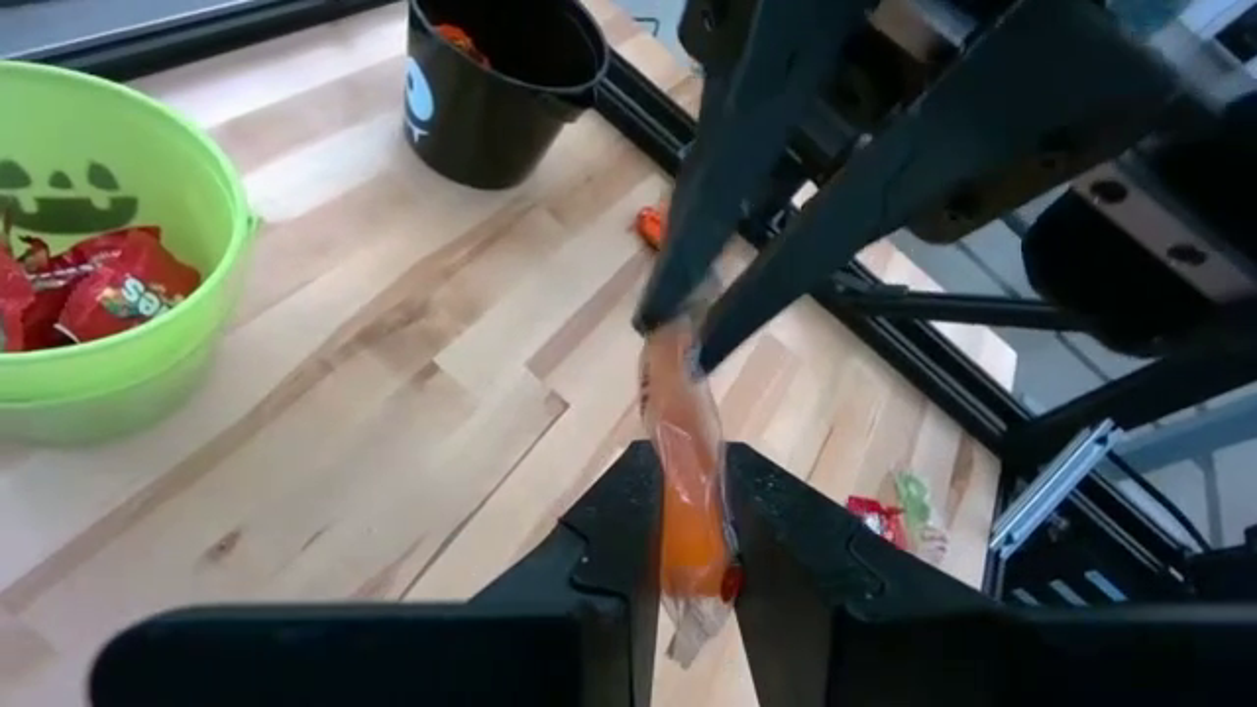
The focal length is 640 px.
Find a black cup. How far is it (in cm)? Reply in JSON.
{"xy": [493, 89], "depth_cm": 40.9}
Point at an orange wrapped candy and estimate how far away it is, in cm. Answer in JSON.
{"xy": [686, 482], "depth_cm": 9.8}
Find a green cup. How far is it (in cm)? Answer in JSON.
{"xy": [89, 236], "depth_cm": 32.9}
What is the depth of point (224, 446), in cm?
33.3
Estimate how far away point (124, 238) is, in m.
0.306
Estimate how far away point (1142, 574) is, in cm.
62.6
